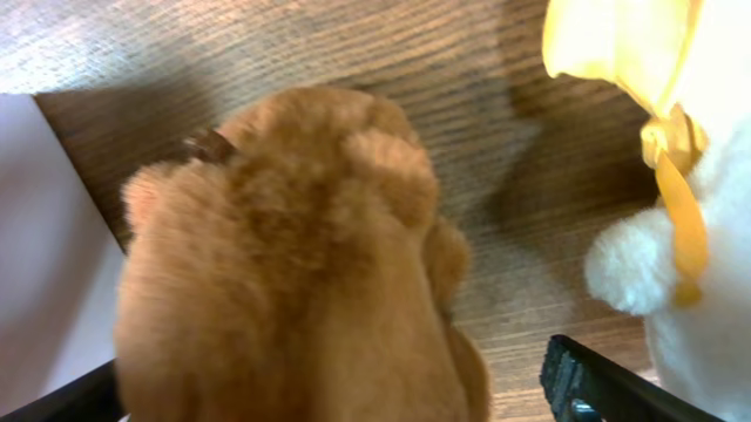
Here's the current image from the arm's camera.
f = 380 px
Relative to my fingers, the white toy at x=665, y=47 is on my right.
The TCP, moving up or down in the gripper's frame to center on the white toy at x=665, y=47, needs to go 6.9 cm up.
